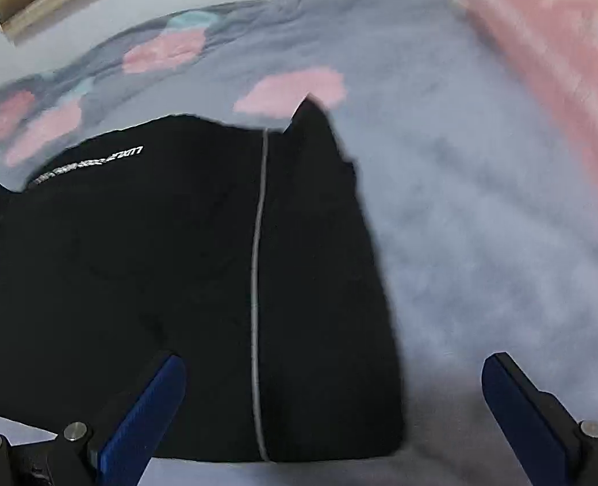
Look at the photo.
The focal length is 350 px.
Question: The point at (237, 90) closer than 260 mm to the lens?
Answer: Nope

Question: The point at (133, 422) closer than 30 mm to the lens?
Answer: Nope

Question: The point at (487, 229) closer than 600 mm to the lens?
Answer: Yep

